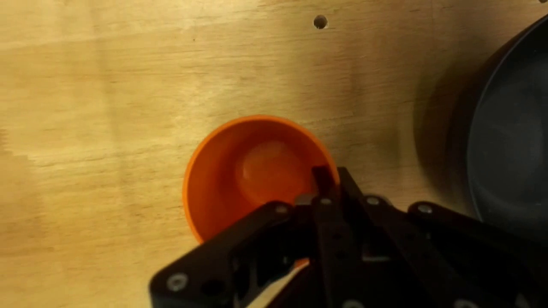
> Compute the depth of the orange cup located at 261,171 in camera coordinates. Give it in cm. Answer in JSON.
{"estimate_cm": 21.5}
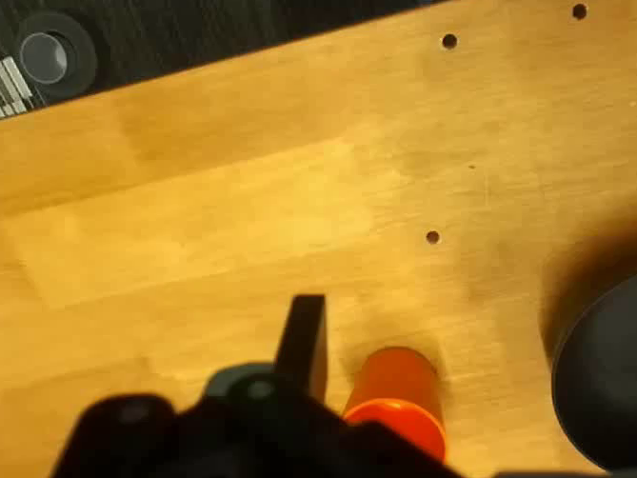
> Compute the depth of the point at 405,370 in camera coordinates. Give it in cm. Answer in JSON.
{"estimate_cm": 49.1}
